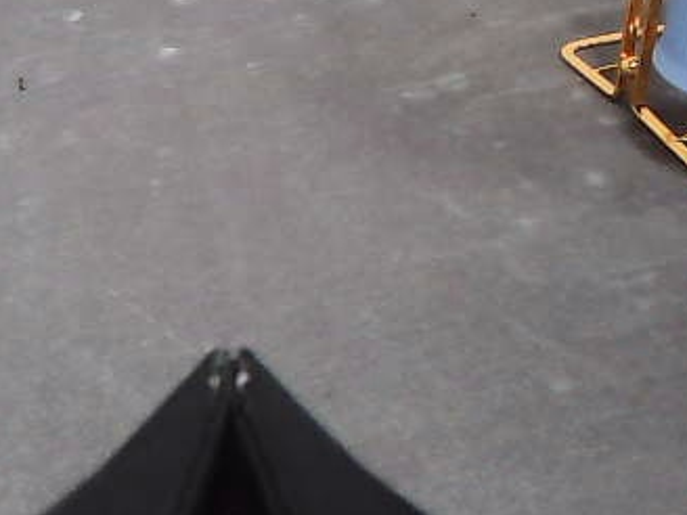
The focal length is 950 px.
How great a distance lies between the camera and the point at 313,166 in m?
0.390

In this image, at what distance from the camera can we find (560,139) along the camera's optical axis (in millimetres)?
398

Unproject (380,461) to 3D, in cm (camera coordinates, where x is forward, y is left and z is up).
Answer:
(27.2, -1.0, -5.6)

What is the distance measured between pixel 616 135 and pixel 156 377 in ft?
0.706

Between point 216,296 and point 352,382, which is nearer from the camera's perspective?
point 352,382

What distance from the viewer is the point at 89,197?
37.8 centimetres

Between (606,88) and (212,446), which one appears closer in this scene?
(212,446)

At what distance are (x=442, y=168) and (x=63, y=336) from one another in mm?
163

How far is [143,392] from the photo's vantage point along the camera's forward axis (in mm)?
294

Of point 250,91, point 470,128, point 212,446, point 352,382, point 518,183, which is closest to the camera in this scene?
point 212,446

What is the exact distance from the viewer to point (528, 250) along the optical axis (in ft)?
1.125

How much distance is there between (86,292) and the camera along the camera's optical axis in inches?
13.06

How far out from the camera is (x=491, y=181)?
37.7 centimetres

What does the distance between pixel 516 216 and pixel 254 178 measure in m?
0.104

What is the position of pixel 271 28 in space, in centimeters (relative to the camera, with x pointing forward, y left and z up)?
(49.9, 3.8, 12.2)

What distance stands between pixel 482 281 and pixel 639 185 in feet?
0.270

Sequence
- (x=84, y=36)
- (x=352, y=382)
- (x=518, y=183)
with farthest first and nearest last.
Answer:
(x=84, y=36) → (x=518, y=183) → (x=352, y=382)

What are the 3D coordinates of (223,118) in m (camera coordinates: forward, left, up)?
(0.425, 0.054, 0.063)

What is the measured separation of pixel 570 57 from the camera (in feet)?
1.480

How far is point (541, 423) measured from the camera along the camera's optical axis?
0.923 feet

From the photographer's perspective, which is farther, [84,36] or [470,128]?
[84,36]

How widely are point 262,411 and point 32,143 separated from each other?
0.339m

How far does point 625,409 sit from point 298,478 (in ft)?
0.685
